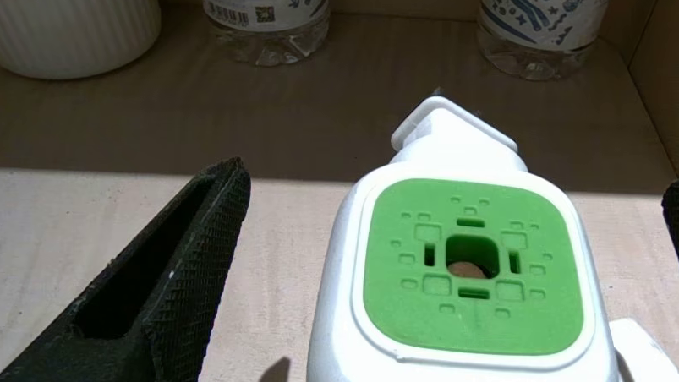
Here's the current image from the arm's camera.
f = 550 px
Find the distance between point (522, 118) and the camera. 28.6 cm
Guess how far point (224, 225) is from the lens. 10.7 cm
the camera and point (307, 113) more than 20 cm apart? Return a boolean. True
